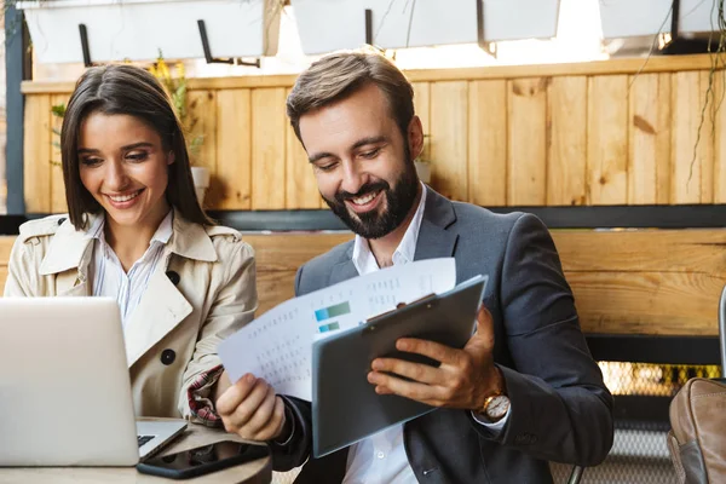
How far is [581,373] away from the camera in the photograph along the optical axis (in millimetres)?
1341

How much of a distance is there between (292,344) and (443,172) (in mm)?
1490

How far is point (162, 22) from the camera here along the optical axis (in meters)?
2.65

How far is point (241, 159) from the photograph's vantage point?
104 inches

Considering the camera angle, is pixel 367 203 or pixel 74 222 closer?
pixel 367 203

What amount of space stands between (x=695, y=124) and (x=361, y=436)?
1602 mm

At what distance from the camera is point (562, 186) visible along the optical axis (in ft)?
7.91

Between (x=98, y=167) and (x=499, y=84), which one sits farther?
(x=499, y=84)

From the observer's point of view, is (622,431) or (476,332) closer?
(476,332)

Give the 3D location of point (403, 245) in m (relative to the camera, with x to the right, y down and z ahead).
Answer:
(0.08, 0.01, 1.53)

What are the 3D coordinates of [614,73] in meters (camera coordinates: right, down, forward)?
(0.74, -0.50, 2.35)

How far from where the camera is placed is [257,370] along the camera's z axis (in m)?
1.17

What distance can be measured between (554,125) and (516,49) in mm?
286

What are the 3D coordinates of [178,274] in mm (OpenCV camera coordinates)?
(-420, 73, 1808)

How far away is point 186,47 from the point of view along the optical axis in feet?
8.71

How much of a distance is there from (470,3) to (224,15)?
0.80 meters

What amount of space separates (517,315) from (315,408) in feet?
1.45

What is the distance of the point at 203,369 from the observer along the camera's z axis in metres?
1.67

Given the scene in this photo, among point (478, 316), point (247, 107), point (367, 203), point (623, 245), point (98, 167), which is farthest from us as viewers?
point (247, 107)

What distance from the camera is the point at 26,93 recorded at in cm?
285

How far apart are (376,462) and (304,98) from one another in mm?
684

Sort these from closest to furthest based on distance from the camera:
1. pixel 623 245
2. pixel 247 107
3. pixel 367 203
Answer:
pixel 367 203 → pixel 623 245 → pixel 247 107

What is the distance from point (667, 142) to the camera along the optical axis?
91.9 inches
